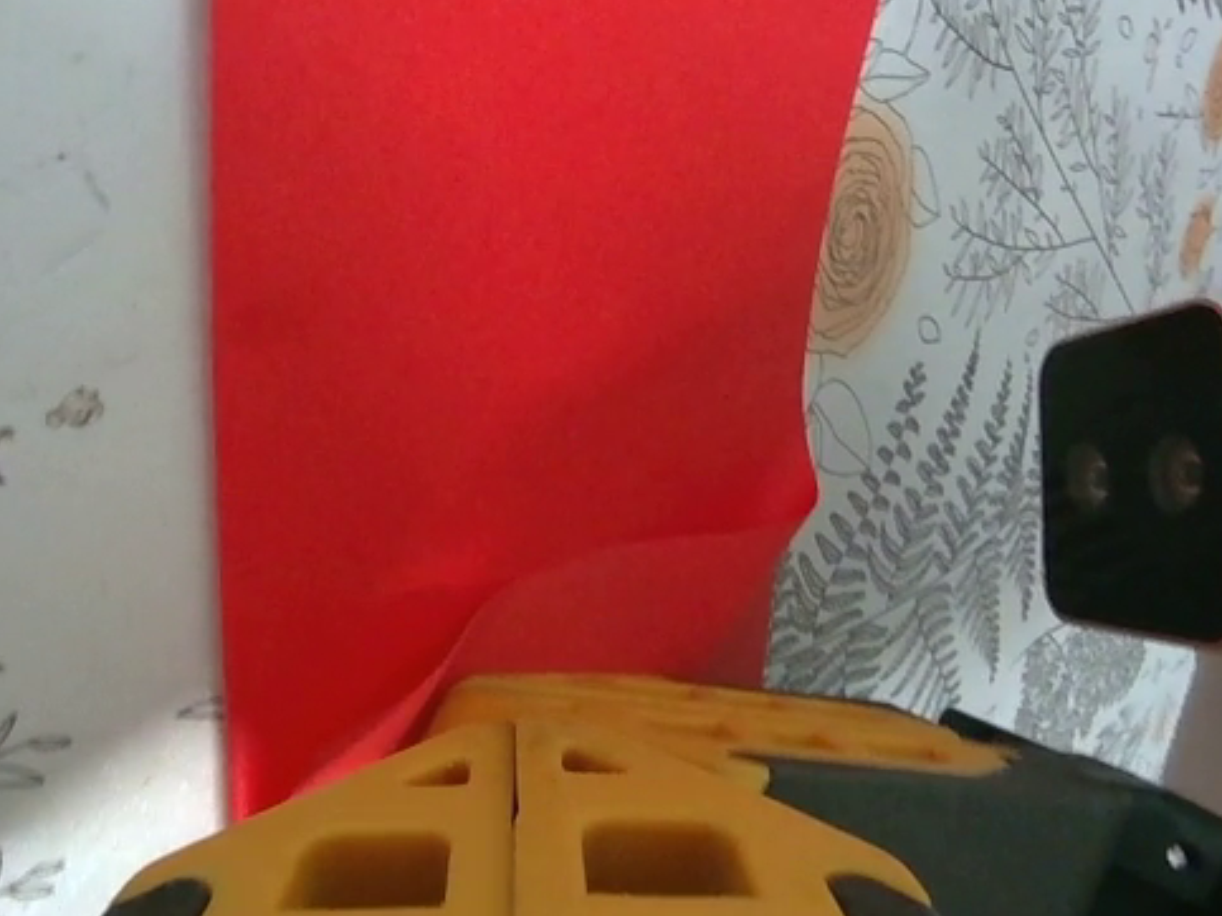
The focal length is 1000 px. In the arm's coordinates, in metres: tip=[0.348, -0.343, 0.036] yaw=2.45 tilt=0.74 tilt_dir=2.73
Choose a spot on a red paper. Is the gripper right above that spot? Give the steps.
Red paper: at (542, 29)
Spot straight below the gripper: (378, 673)
Error right in the picture ≈ 0.025 m
Error up in the picture ≈ 0.069 m
Picture right, in the arm's axes = (cos(yaw), sin(yaw)) = (cos(2.45), sin(2.45)) = (-0.770, 0.638)
Picture up, in the arm's axes = (-sin(yaw), cos(yaw)) = (-0.638, -0.770)
Move = error right · picture right + error up · picture up = 0.025 · (-0.770, 0.638) + 0.069 · (-0.638, -0.770) = (-0.063, -0.037) m
Target = tip + move = (0.348, -0.343) + (-0.063, -0.037) = (0.285, -0.380) m
Distance to move = √((-0.063)² + (-0.037)²) = 0.073 m
Lined up (within 0.02 m)? 0.073 ≥ 0.02, so no
